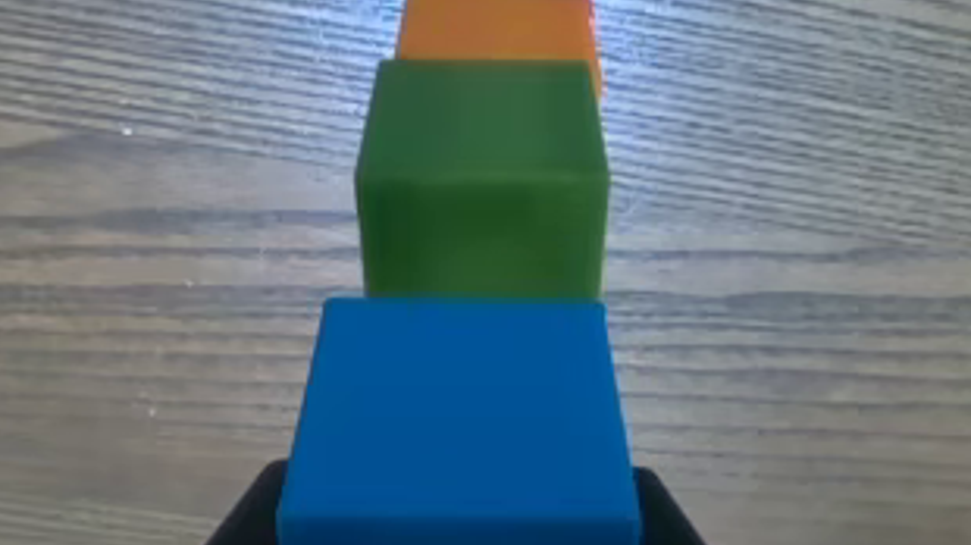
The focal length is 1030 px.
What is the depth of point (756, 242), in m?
0.230
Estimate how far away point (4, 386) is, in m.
0.261
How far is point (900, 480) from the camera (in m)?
0.268
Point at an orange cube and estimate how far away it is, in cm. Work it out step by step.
Location: (468, 23)
Edge pixels: (405, 12), (593, 44)
Apparent size = sqrt((593 - 405)^2 + (44 - 12)^2) = 191 px
Physical size ≈ 2.5 cm
Depth = focal length * physical size / apparent size = 1030 * 2.5 / 191 = 13.5 cm
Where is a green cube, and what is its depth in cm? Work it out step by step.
Location: (480, 180)
Edge pixels: (358, 175), (608, 181)
Apparent size = sqrt((608 - 358)^2 + (181 - 175)^2) = 250 px
Physical size ≈ 2.5 cm
Depth = focal length * physical size / apparent size = 1030 * 2.5 / 250 = 10.3 cm
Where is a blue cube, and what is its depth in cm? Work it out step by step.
Location: (462, 499)
Edge pixels: (280, 518), (637, 524)
Apparent size = sqrt((637 - 280)^2 + (524 - 518)^2) = 357 px
Physical size ≈ 2.5 cm
Depth = focal length * physical size / apparent size = 1030 * 2.5 / 357 = 7.2 cm
